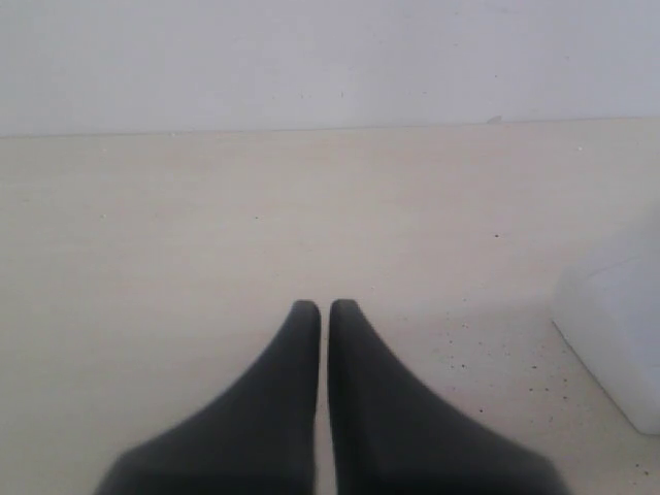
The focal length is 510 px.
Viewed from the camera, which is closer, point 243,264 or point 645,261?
point 645,261

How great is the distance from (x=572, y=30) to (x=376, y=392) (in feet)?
2.313

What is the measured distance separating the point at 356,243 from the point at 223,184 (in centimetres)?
18.1

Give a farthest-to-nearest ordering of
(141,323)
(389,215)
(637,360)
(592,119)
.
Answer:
(592,119) > (389,215) > (141,323) > (637,360)

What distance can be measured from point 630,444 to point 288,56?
0.529 m

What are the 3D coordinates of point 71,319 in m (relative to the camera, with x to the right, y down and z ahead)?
(-0.189, 0.070, 0.379)

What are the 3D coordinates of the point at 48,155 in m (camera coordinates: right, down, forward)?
(-0.334, -0.084, 0.617)

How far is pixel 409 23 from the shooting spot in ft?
2.051

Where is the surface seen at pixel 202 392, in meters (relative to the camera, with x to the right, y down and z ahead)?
(-0.078, 0.105, 0.320)

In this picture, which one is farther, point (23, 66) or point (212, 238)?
point (23, 66)

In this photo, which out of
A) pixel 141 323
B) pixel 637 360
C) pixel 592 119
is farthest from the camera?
pixel 592 119

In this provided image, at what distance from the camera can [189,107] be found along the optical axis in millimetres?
661

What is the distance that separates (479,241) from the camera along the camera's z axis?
17.79 inches

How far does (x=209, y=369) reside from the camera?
0.335 m

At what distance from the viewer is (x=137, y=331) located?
14.42 inches

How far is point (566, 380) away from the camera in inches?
12.64

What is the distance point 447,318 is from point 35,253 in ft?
1.163

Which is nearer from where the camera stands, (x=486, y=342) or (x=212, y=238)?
(x=486, y=342)

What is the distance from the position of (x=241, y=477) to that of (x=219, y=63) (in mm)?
635

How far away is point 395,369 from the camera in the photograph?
0.085 meters

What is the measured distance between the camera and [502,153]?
2.030 feet

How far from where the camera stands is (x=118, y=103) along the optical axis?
2.131 ft

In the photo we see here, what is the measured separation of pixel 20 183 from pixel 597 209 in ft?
1.982
